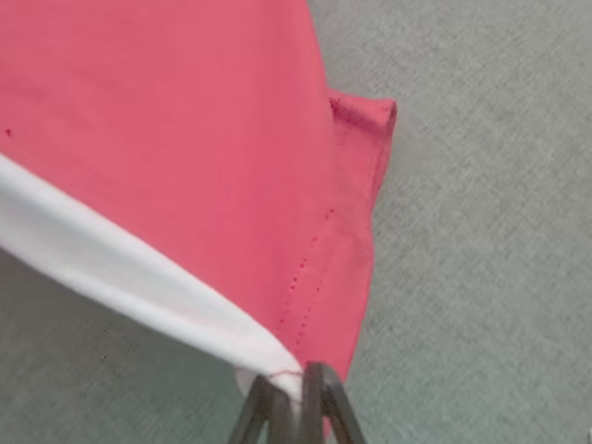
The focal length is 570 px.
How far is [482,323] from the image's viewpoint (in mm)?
174

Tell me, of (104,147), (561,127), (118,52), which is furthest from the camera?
(561,127)

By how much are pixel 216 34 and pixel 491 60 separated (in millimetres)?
113

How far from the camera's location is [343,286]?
14.7cm

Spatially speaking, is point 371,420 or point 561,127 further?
point 561,127

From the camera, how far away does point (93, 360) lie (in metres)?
0.147

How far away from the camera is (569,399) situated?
16.6cm

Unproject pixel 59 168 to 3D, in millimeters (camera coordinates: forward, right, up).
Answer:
(162, -65, 14)

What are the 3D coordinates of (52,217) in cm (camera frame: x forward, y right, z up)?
(11.0, -4.6, 0.1)

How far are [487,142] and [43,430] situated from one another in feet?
0.572

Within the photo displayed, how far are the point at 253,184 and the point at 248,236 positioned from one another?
0.057 ft

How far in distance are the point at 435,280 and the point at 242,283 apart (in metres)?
0.065

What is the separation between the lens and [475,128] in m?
0.219

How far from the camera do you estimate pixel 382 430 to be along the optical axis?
0.491ft

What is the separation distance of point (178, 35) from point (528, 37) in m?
0.151

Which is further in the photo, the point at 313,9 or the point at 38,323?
the point at 313,9

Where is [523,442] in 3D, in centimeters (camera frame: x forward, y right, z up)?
(15.6, 6.6, -6.3)

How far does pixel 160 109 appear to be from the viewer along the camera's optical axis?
0.180 metres

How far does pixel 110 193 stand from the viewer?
16.0 cm

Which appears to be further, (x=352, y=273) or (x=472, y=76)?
(x=472, y=76)

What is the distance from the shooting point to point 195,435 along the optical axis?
141 mm

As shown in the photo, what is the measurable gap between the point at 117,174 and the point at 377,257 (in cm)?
8.0

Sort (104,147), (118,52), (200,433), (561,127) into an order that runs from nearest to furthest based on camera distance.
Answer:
(200,433), (104,147), (118,52), (561,127)
